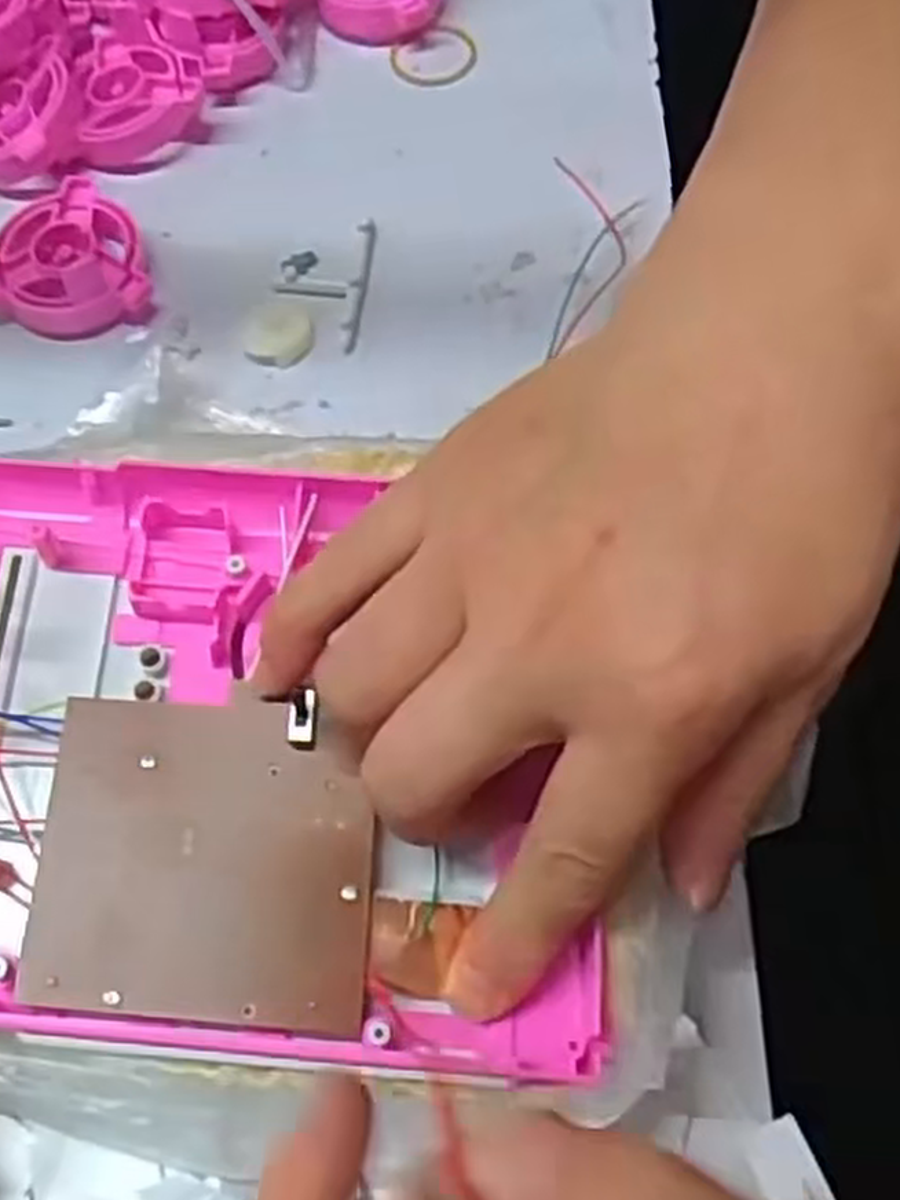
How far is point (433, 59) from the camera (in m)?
0.397
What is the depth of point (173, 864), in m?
0.242
